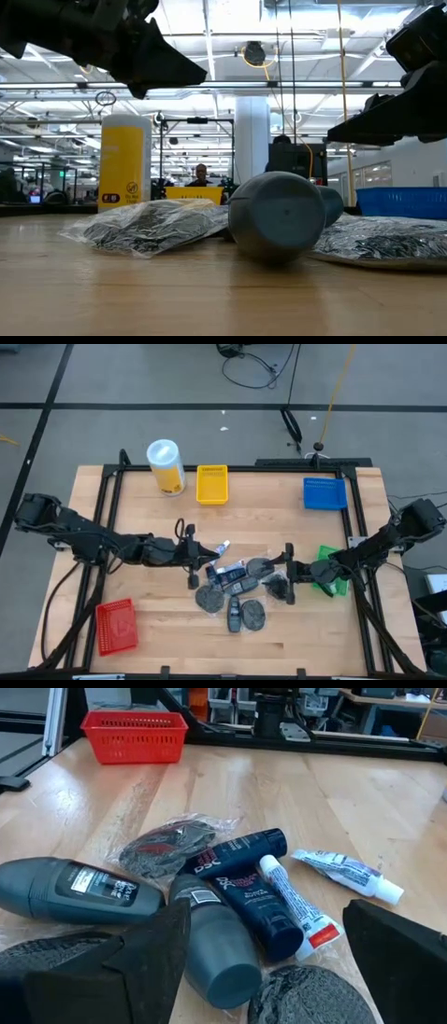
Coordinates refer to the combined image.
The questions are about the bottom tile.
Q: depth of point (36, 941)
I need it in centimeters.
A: Somewhere near 20.1 centimeters.
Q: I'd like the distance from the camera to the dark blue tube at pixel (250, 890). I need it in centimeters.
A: About 23.1 centimeters.
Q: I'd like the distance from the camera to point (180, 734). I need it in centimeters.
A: Depth: 46.3 centimeters.
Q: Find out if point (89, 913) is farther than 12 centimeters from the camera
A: yes
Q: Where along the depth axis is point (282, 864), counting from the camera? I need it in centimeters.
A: It's 29.3 centimeters away.
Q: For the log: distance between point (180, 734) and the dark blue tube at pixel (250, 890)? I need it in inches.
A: ~12.8 inches
